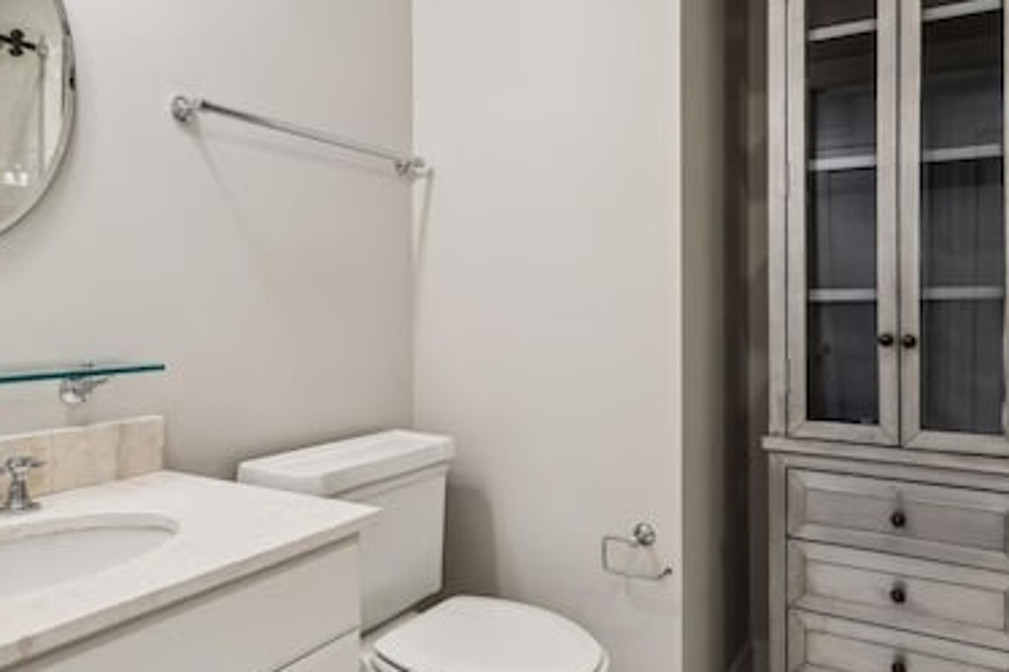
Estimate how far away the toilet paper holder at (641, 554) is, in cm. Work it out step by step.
Opposite edges: (600, 565), (672, 566)
Real size ≈ 16.9 cm
Size in pixels = √((672 - 600)² + (566 - 565)²) = 72 px
Focal length ≈ 700 px
Depth = focal length × real size / size in pixels = 700 × 16.9 / 72 = 164.3 cm
